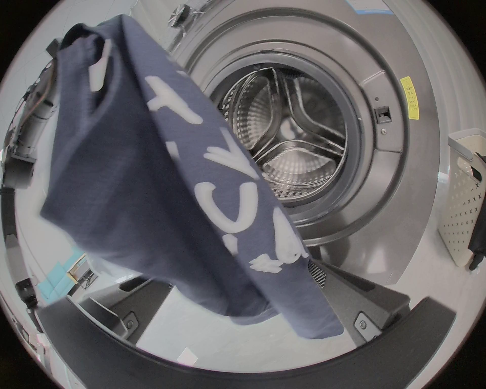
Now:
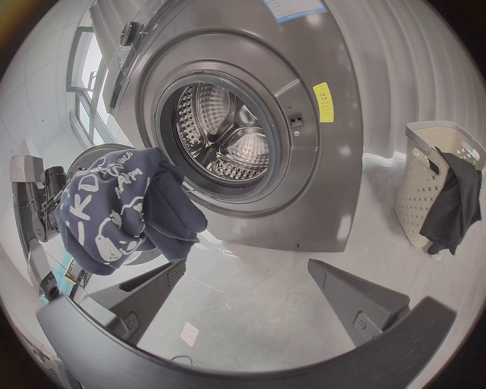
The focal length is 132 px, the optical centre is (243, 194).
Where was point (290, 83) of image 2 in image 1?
[376, 73]
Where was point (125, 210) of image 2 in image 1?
moved
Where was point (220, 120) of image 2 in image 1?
[259, 133]
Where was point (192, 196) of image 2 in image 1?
hidden
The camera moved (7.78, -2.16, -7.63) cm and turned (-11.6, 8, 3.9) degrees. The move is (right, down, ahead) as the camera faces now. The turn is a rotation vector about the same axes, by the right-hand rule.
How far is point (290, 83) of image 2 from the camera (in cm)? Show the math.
Same point in image 1: (376, 73)
Lens distortion: too large to triangulate
Estimated depth ≈ 14.0 cm
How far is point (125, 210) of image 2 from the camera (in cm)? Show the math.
Same point in image 1: it moved, so can't triangulate
Estimated depth ≈ 12.3 cm
